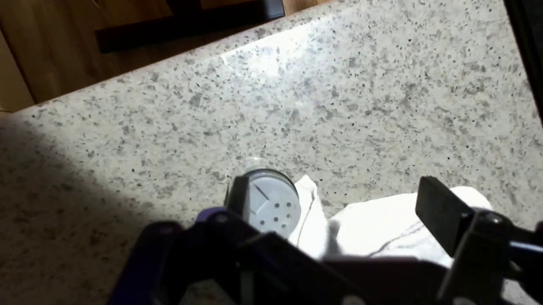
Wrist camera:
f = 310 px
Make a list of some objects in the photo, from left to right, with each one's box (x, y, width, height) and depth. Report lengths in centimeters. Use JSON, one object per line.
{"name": "shaker with grey lid", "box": [227, 158, 74, 80], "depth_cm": 25.4}
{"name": "white cloth", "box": [288, 175, 204, 92], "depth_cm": 30.0}

